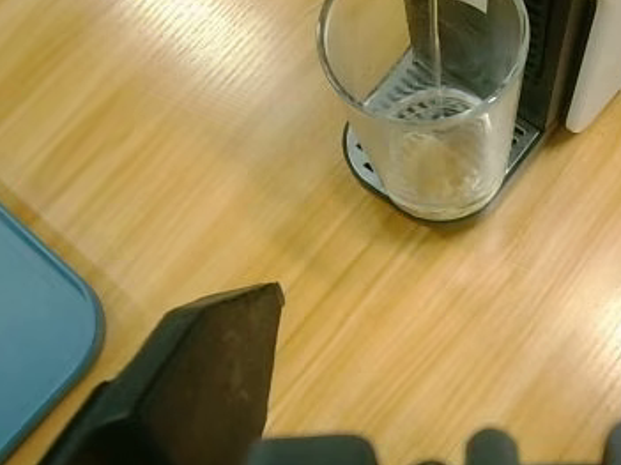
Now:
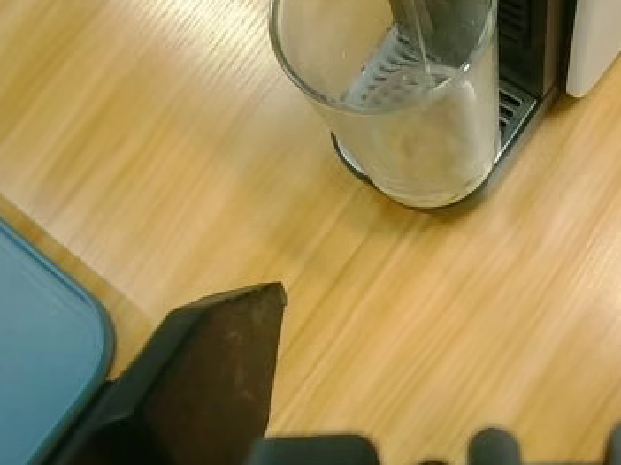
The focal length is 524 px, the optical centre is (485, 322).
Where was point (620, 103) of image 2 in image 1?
[613, 140]
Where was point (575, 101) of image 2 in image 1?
[573, 136]
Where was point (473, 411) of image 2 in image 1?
[461, 418]
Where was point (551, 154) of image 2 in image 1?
[547, 181]
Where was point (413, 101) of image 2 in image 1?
[435, 117]
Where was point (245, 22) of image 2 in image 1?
[260, 32]
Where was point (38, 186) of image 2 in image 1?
[34, 171]
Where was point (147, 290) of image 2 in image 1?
[142, 282]
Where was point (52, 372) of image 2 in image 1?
[36, 357]
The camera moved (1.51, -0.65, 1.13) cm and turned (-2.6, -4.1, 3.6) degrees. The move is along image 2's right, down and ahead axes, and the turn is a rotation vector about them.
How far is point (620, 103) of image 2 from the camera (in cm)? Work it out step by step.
Same point in image 1: (613, 140)
Lens distortion: small
Corrected for the turn = (613, 140) rotated by (2.6, 4.1, -3.6) degrees = (643, 100)
Shift in x = 643 − 620 = 23 px
Pixels from centre = 643 − 485 = 158 px
Depth = (focal length × move right − pixels from centre × move ahead) / shift = (524 × 1.51 − 158 × 1.13) / 23 = (791.24 − 178.54) / 23 = 612.7 / 23 = 26.6 cm
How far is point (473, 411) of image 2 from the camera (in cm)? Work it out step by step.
Same point in image 1: (461, 418)
Lens distortion: small
Corrected for the turn = (461, 418) rotated by (2.6, 4.1, -3.6) degrees = (504, 394)
Shift in x = 504 − 473 = 31 px
Pixels from centre = 504 − 485 = 19 px
Depth = (focal length × move right − pixels from centre × move ahead) / shift = (524 × 1.51 − 19 × 1.13) / 31 = (791.24 − 21.47) / 31 = 769.77 / 31 = 24.8 cm
